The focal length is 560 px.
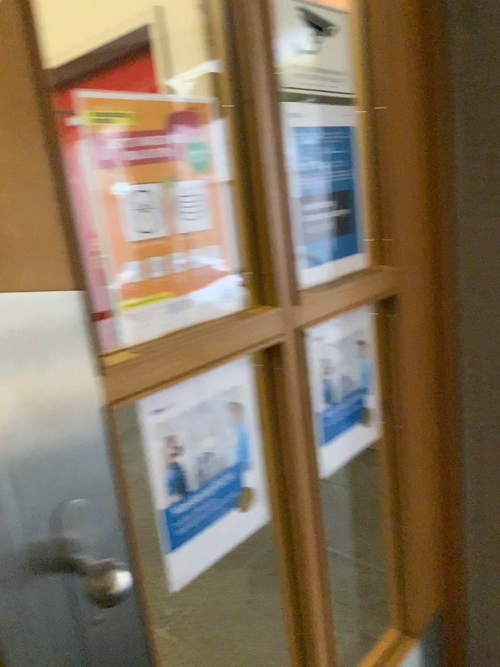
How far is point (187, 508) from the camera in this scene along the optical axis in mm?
776

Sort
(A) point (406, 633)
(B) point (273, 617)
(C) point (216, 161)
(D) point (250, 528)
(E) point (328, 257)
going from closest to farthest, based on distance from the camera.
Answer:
(C) point (216, 161), (D) point (250, 528), (E) point (328, 257), (A) point (406, 633), (B) point (273, 617)

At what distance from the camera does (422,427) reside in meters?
1.25

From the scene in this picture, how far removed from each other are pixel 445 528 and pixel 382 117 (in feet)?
3.24

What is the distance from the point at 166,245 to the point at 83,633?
0.49m

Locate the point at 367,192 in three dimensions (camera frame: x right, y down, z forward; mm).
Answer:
(227, -255, 1064)

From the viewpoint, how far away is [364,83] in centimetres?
104

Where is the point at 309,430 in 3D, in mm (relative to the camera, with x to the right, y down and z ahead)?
(104, 177, 947)

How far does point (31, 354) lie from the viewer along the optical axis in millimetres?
605

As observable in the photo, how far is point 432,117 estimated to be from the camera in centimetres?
115

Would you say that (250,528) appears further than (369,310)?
No

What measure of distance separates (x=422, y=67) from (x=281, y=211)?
513 millimetres

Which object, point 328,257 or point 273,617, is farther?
point 273,617

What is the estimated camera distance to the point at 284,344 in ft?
2.95

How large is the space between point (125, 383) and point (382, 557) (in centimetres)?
117

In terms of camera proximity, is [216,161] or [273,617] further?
[273,617]

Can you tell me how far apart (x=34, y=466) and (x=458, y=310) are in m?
0.99

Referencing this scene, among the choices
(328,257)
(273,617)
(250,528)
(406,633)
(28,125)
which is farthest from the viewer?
(273,617)

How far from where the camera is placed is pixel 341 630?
1839mm

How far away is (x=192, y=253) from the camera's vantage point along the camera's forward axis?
773mm

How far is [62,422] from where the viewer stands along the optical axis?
0.62 m

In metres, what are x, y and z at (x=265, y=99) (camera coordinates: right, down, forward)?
(0.03, -0.35, 0.84)

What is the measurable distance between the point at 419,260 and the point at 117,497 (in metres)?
0.79
